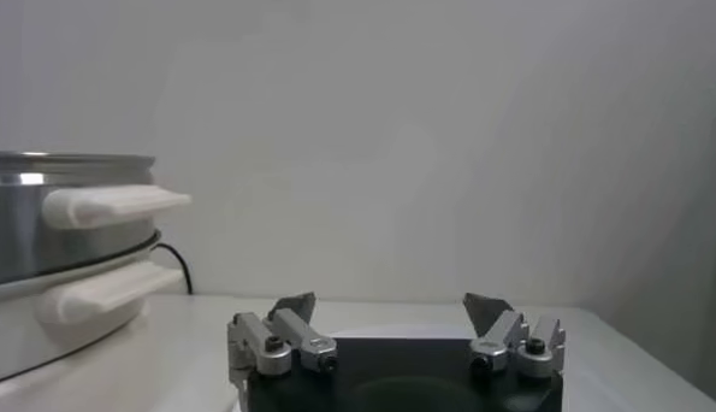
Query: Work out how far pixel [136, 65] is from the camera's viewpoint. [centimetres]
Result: From the lens, pixel [136, 65] is about 62.4 cm away.
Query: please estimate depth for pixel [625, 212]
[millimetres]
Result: The camera is separated from pixel [625, 212] by 581 mm.
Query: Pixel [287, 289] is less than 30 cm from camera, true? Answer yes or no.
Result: No.
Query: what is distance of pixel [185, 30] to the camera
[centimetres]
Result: The camera is separated from pixel [185, 30] by 60.9 cm.
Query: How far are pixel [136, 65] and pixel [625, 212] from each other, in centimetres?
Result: Pixel [136, 65] and pixel [625, 212] are 78.7 cm apart.
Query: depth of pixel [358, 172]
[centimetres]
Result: The distance between the lens and pixel [358, 172] is 60.9 cm.
